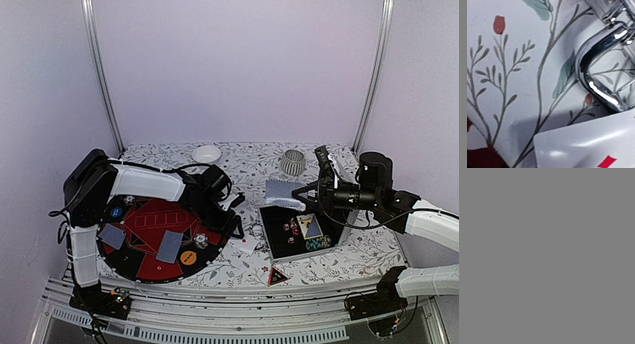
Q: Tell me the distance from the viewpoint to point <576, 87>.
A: about 110 mm
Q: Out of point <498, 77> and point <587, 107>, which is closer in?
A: point <498, 77>
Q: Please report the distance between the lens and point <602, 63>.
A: about 115 mm
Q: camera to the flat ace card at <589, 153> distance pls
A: about 102 mm
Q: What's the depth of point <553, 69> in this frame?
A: about 103 mm
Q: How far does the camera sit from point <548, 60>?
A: about 102 mm
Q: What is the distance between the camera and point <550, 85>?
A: about 103 mm
